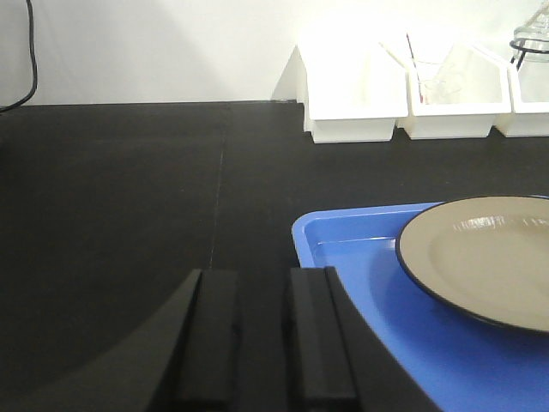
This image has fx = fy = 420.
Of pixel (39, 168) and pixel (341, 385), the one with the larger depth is pixel (39, 168).
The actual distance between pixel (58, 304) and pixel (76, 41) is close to 546 mm.
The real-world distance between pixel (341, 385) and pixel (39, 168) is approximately 665 mm.
